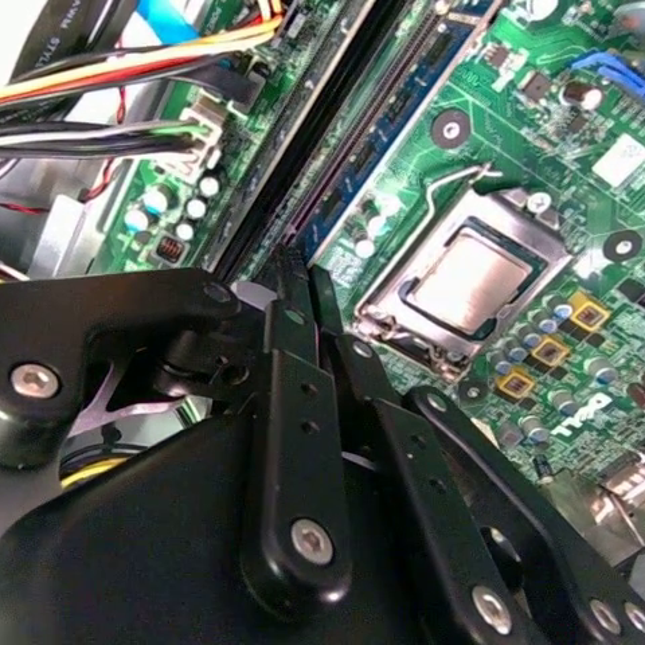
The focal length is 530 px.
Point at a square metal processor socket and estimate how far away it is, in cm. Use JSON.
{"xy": [477, 276], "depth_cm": 18.3}
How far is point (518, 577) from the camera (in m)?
0.095
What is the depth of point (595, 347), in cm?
20.1
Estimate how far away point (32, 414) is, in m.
0.070
